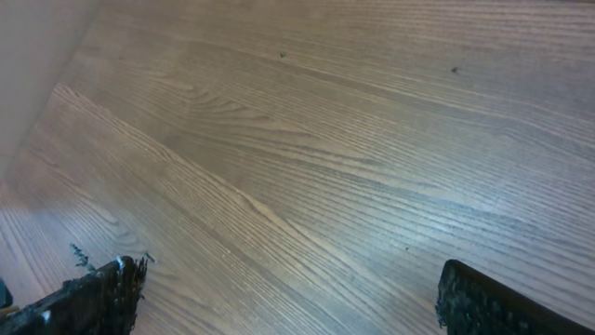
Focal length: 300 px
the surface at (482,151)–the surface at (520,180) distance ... 1.8 inches
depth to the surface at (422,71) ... 15.4 inches
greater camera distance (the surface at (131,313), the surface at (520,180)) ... the surface at (520,180)
